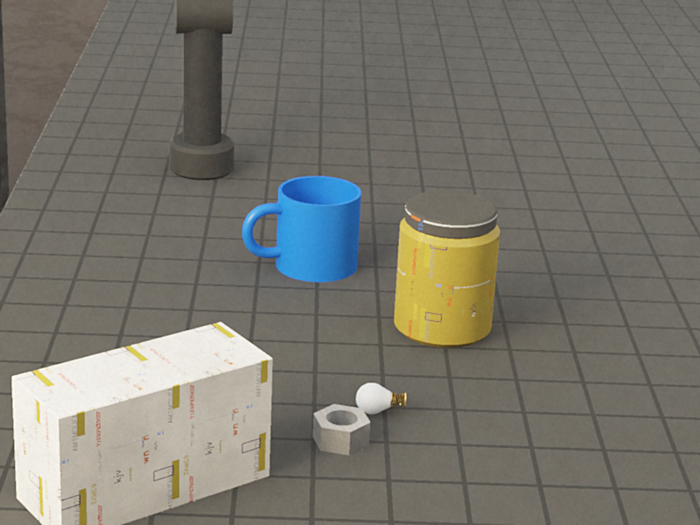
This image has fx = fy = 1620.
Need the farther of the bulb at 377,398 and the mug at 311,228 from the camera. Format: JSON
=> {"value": "mug"}
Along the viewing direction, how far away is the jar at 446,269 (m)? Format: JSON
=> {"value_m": 1.36}
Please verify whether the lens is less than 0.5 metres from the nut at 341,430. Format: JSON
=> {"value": false}
